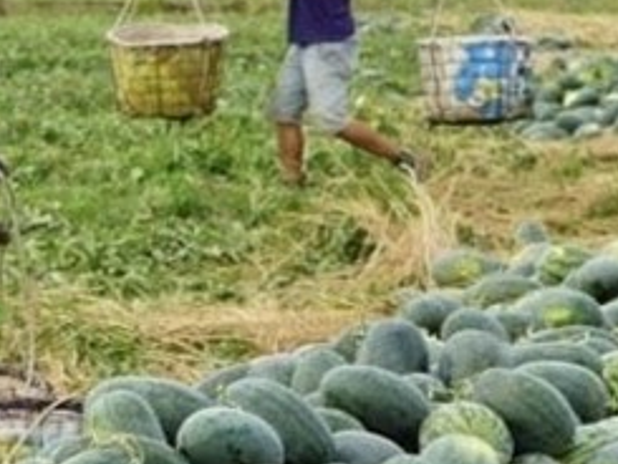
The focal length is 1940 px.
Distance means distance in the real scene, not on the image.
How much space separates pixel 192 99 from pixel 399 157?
1.30 metres

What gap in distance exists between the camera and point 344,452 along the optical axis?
469 cm

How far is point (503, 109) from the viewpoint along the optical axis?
1305 cm

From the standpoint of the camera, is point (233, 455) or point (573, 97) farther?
point (573, 97)

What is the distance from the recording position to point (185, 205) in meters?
11.3

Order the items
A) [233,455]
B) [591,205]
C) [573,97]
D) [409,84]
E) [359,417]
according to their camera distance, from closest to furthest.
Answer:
1. [233,455]
2. [359,417]
3. [591,205]
4. [573,97]
5. [409,84]

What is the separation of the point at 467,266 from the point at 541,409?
3340mm

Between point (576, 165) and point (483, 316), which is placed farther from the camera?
point (576, 165)

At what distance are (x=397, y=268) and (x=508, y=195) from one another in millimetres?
2570

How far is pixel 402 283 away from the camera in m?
9.26

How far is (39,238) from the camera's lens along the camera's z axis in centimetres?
1077

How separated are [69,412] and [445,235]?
4.18 meters

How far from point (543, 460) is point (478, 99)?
8.18 m

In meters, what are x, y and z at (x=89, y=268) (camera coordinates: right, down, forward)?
(-1.15, 0.19, 10.13)

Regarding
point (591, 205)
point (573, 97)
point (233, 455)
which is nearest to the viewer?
point (233, 455)

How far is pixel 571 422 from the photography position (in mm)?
5124

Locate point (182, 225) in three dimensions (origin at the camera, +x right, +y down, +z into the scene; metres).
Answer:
(-0.71, -0.04, 10.94)

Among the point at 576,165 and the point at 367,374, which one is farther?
the point at 576,165

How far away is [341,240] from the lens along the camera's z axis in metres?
10.5

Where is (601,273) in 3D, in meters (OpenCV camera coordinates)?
(1.09, 0.16, 7.33)

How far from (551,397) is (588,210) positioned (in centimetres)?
649

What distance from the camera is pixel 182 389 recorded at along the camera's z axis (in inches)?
184

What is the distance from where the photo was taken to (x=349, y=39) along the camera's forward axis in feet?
38.9
